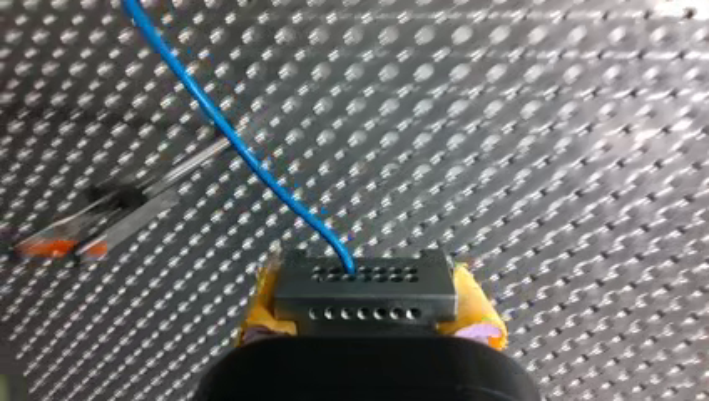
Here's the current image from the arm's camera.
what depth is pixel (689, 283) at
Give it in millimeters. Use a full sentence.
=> The distance between the lens and pixel (689, 283) is 308 millimeters.
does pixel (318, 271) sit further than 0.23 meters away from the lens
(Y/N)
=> N
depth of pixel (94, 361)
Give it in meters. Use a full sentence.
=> In this image, the depth of pixel (94, 361) is roughly 0.434 meters.
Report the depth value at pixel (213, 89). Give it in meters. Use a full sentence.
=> The distance from the camera to pixel (213, 89) is 0.312 meters.
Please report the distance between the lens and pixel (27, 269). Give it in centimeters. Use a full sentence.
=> From the viewpoint of this photo, pixel (27, 269) is 40.4 centimeters away.
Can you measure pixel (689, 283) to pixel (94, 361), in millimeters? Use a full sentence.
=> Measured point to point, pixel (689, 283) and pixel (94, 361) are 454 millimeters apart.
